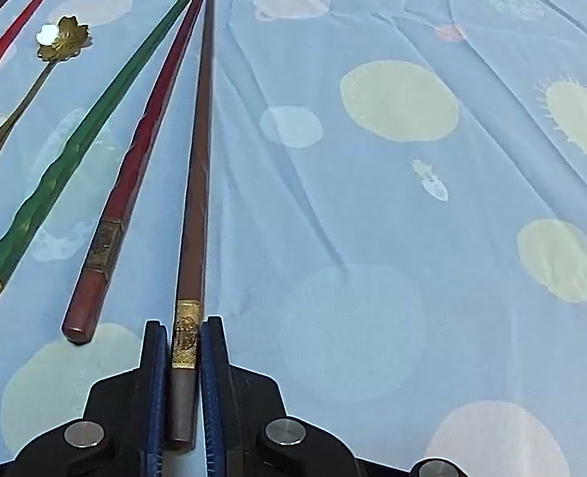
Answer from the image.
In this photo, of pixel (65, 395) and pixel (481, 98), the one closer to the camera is pixel (65, 395).
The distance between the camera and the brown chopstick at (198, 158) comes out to 168 mm.
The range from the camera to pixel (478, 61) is 227 mm.
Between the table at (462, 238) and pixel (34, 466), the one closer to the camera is pixel (34, 466).
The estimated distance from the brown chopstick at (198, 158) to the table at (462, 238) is 93 mm.
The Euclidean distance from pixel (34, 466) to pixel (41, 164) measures 129 mm.
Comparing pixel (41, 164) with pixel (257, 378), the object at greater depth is pixel (41, 164).
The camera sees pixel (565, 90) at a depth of 221 mm.
